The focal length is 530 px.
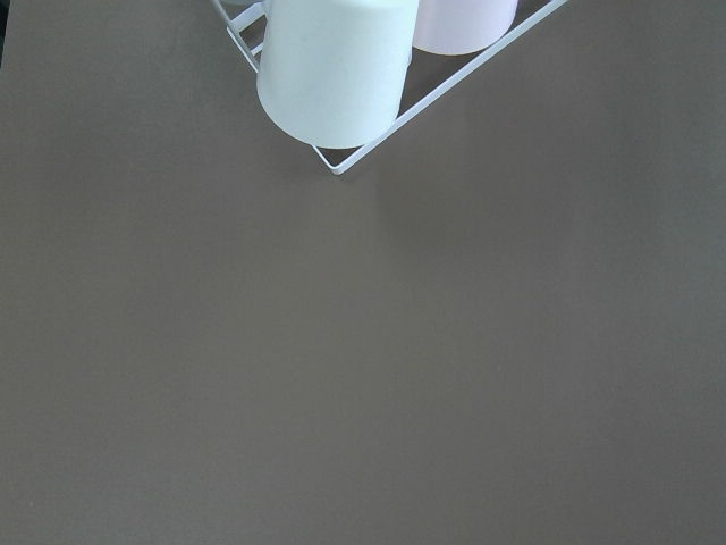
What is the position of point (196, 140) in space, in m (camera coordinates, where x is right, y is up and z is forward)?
(-0.117, 0.095, 0.370)

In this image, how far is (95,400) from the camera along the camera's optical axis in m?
0.365

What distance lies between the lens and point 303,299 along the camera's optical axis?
0.353m

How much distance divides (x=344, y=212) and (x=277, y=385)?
0.404ft

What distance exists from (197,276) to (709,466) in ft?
1.130

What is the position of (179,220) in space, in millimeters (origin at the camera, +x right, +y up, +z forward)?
(-128, 38, 367)

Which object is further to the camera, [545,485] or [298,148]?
[298,148]

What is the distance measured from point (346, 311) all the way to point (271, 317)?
0.167 ft

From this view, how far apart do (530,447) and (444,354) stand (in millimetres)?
77

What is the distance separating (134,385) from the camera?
0.363m

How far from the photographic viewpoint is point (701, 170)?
0.328 m

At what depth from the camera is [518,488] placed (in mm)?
327

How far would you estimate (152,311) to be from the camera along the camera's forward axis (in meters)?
0.365

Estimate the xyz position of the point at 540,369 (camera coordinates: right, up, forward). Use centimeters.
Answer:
(11.1, -5.9, 33.1)

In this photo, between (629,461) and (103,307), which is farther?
(103,307)

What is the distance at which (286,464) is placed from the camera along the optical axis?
13.61 inches

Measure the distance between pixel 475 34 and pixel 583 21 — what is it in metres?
0.127

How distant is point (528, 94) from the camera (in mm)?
345

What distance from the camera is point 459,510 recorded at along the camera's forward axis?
1.084ft

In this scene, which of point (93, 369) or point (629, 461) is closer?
point (629, 461)

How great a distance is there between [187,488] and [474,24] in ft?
1.083
